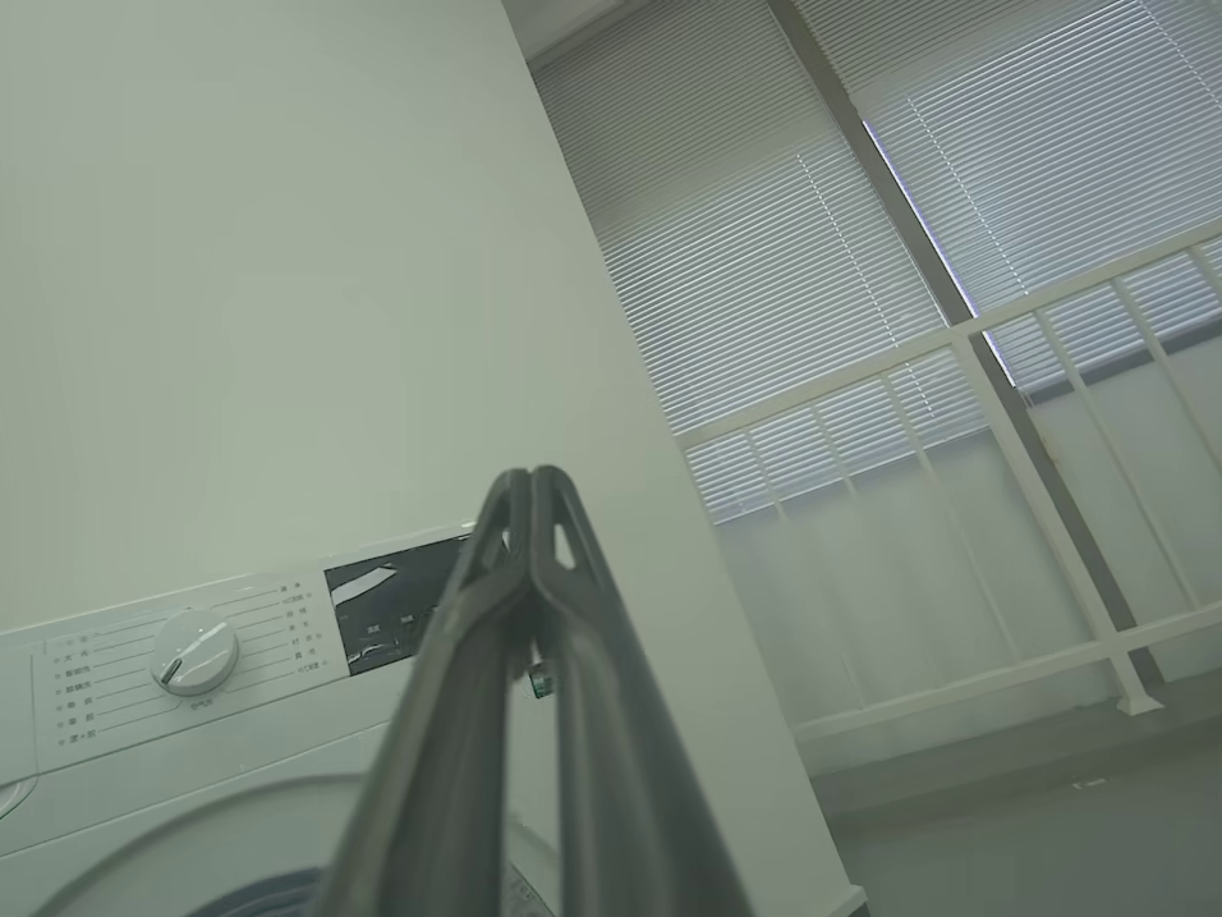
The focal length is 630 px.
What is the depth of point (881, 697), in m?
1.694
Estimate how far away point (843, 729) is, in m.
1.703
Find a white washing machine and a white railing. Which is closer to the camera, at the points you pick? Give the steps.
White washing machine: pixel (15, 775), depth: about 36.6 cm
White railing: pixel (1111, 643), depth: about 145.3 cm
Depths: 36.6 < 145.3
Closer to the camera: white washing machine
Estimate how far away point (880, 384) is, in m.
1.686
